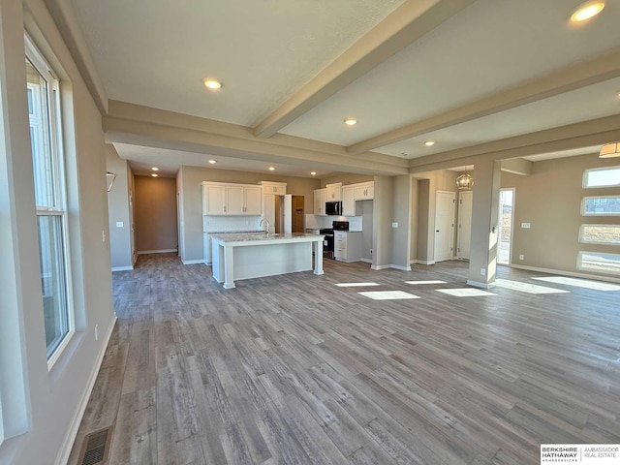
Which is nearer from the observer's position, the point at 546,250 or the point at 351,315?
the point at 351,315

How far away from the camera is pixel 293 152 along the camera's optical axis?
4.52 meters

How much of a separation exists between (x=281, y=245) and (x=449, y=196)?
535cm

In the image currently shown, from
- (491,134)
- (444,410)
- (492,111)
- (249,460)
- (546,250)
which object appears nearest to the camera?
(249,460)

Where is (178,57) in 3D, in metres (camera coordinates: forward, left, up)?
(2.22, 1.13, 1.51)

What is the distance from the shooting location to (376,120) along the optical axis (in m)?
3.68

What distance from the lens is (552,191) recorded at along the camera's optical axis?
6172mm

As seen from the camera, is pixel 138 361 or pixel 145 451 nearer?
pixel 145 451

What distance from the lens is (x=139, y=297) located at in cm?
433

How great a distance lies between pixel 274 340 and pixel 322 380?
0.86m

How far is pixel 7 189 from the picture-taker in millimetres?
1007

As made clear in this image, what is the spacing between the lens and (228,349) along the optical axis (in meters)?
2.70

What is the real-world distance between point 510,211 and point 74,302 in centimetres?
888

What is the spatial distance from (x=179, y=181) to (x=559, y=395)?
27.6 feet

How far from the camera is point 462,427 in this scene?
1704 mm

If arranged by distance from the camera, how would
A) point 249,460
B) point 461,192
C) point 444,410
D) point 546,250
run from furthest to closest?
point 461,192 → point 546,250 → point 444,410 → point 249,460

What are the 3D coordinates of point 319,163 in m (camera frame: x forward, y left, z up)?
(5.00, -0.18, 1.34)

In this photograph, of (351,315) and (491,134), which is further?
(491,134)

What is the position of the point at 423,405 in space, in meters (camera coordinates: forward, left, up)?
(1.91, -0.84, -1.28)

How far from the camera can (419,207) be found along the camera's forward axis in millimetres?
7516

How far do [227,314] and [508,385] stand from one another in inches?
126

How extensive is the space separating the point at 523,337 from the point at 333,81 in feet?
11.4

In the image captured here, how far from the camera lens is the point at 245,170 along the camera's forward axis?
26.2 feet
